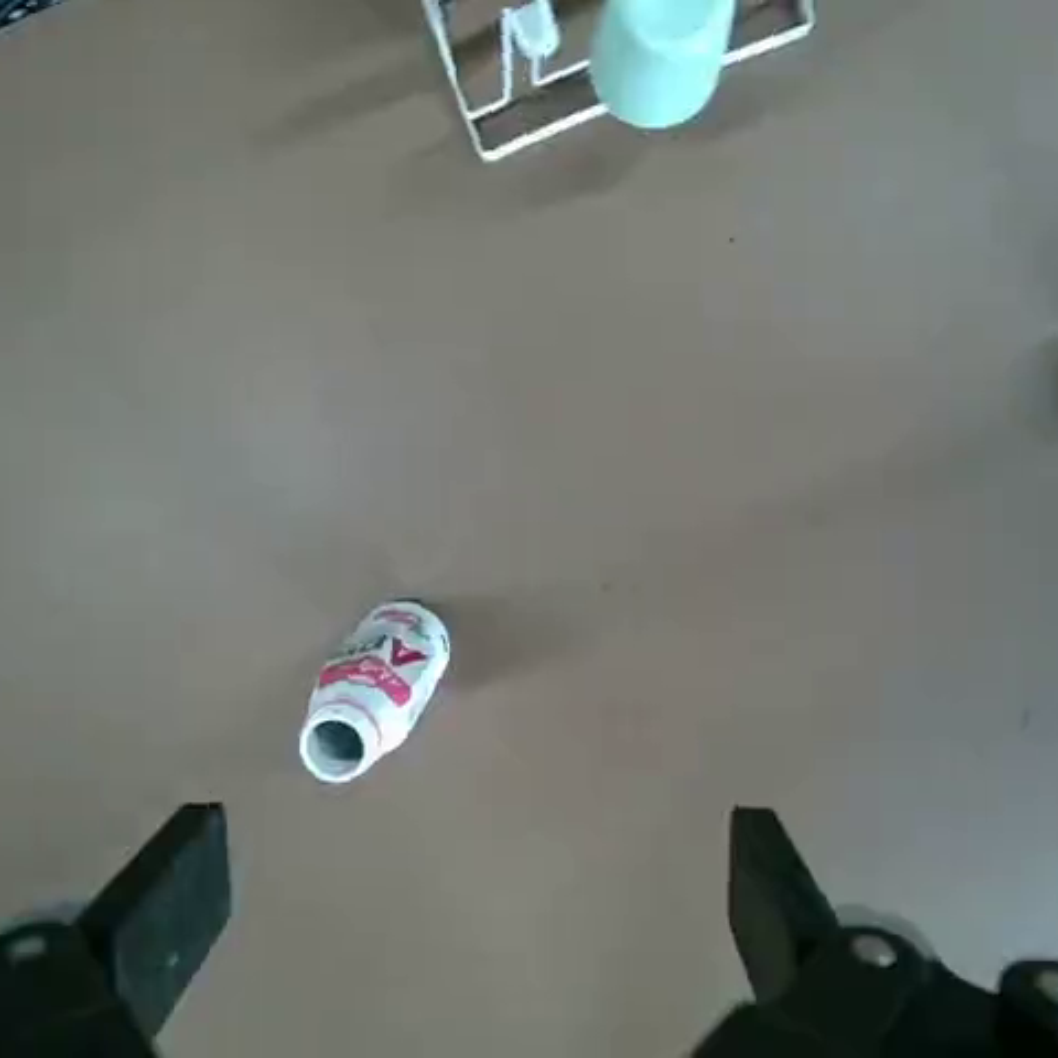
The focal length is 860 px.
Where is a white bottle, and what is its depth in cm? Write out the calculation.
Pixel: (378, 682)
Edges: (329, 662), (415, 723)
Apparent span = √((415 - 329)² + (723 - 662)²) = 105 px
Physical span ≈ 6.1 cm
Distance from the camera = focal length × physical span / apparent span = 860 × 6.1 / 105 = 50.0 cm
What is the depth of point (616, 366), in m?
0.583
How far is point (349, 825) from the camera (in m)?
0.641
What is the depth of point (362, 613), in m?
0.615
